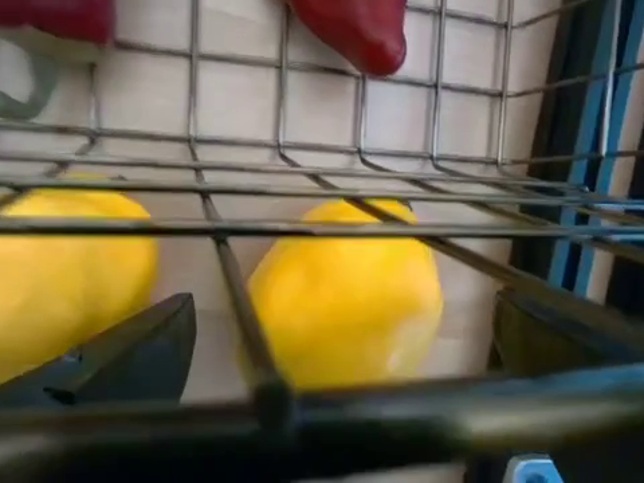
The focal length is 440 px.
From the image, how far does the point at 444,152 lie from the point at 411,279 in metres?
0.06

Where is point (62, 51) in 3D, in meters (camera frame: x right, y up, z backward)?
(-0.068, 0.050, -0.110)

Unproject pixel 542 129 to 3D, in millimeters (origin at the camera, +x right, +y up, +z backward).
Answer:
(81, 41, -164)

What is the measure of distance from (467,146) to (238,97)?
0.08m

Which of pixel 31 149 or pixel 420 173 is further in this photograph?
pixel 420 173

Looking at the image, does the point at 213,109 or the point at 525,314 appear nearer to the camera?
the point at 525,314

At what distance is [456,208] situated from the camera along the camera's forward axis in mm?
161

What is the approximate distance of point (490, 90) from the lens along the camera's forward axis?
0.519ft

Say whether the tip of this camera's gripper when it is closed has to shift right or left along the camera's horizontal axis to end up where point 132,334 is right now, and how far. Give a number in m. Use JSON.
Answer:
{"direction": "left", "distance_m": 0.040}

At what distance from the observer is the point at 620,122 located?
0.16 m

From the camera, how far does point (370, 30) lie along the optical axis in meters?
0.12

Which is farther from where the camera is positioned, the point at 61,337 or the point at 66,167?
the point at 66,167

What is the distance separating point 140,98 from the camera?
0.13 m

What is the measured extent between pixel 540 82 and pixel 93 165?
15.9cm

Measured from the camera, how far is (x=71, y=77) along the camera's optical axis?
0.12 meters

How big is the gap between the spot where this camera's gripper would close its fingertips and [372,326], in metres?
0.01

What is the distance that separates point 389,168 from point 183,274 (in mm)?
78

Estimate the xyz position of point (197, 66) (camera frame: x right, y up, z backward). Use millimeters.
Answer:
(-38, 53, -129)

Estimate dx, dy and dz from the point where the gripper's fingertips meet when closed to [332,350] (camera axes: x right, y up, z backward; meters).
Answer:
(-0.003, -0.010, -0.004)

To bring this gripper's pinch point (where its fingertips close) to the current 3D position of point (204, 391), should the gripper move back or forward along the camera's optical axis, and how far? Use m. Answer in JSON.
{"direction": "forward", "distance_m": 0.031}

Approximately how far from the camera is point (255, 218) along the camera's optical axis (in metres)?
0.14

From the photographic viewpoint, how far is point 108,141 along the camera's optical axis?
4.93 inches

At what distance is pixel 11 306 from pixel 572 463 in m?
0.12

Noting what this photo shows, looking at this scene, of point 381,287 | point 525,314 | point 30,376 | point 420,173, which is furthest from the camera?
point 420,173

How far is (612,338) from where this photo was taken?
0.08 m

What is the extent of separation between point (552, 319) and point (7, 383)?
0.315 ft

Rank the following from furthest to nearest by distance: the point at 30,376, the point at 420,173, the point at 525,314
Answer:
the point at 420,173 → the point at 525,314 → the point at 30,376
